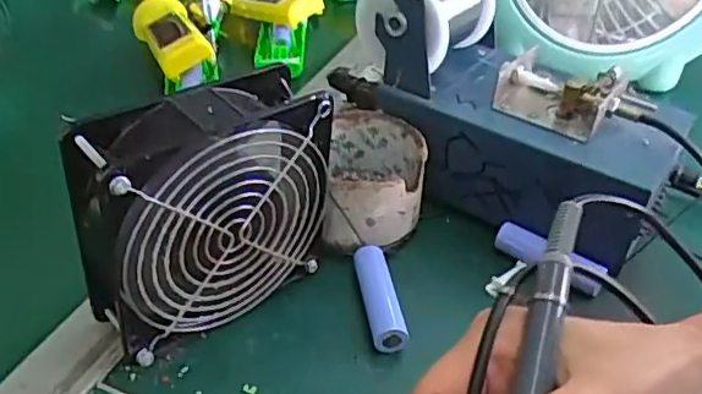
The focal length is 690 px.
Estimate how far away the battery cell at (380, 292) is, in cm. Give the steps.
Edges: (365, 245), (395, 352)
Actual size: about 6.1 cm
Size in pixels = sqrt((395 - 365)^2 + (352 - 245)^2) = 111 px
Depth = focal length * actual size / size in pixels = 690 * 6.1 / 111 = 37.9 cm
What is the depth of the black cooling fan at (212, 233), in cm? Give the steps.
Edges: (67, 186), (333, 113)
Actual size: about 13.5 cm
Size in pixels = sqrt((333 - 67)^2 + (186 - 113)^2) = 276 px
Depth = focal length * actual size / size in pixels = 690 * 13.5 / 276 = 33.8 cm
